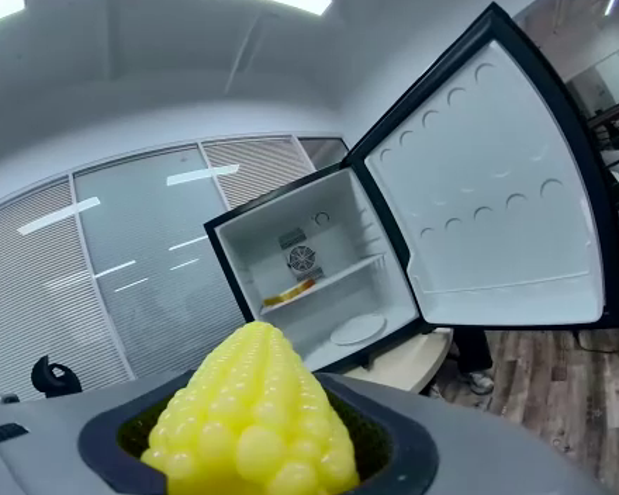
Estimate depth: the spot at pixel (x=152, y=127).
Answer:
Approx. 1.42 m.
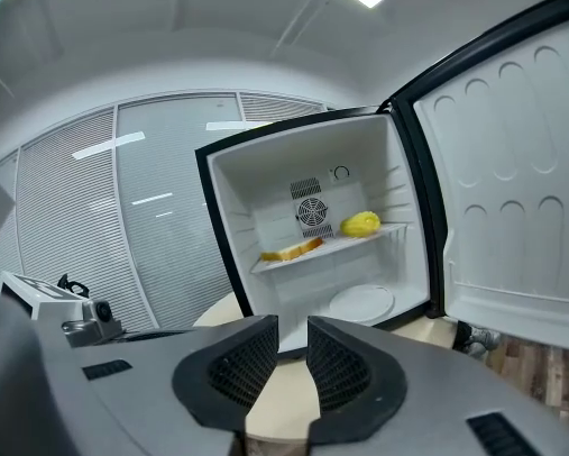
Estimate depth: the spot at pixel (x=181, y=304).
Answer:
Approx. 1.07 m.
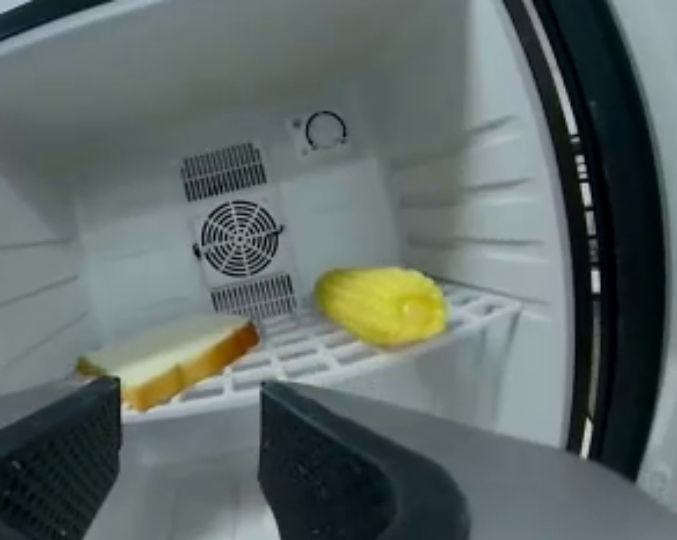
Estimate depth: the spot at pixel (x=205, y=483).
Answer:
Approx. 0.34 m.
